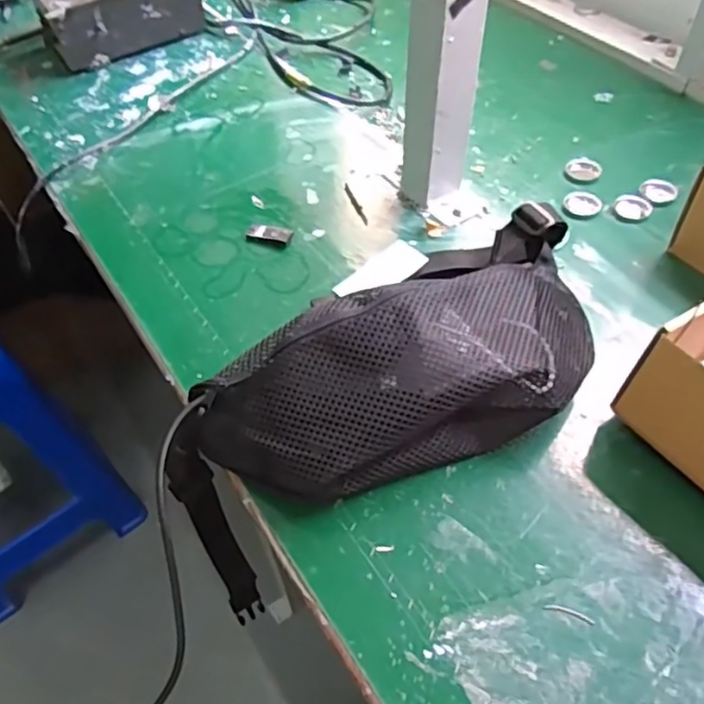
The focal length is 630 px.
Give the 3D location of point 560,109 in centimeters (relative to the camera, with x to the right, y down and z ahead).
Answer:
(21.7, -24.9, 72.9)

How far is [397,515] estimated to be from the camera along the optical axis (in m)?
0.383

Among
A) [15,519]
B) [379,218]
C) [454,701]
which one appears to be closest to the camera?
[454,701]

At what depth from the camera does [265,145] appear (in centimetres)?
67.9

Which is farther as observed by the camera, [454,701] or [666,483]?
[666,483]

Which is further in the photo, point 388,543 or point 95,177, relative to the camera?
point 95,177

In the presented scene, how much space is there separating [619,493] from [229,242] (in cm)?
37.5

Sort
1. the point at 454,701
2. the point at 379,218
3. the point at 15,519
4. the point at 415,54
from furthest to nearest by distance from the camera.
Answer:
the point at 15,519, the point at 379,218, the point at 415,54, the point at 454,701

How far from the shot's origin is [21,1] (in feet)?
3.211

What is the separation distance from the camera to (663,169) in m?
0.643

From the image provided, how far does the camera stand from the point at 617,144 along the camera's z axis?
676 mm

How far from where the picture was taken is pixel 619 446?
1.365 feet

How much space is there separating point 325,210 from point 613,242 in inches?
9.96

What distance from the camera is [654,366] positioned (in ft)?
1.264

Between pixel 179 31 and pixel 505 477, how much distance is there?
730mm

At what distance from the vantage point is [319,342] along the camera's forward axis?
0.382 m

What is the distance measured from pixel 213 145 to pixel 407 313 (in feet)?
1.315

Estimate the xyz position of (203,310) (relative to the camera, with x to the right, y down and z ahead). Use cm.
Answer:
(-12.2, -3.1, 51.2)

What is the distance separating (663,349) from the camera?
38.1 cm

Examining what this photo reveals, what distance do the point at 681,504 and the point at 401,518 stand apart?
169mm

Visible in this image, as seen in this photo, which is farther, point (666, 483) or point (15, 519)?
point (15, 519)

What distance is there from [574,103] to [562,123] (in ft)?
0.141

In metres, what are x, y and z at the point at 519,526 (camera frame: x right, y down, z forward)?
(0.101, 0.108, 0.379)
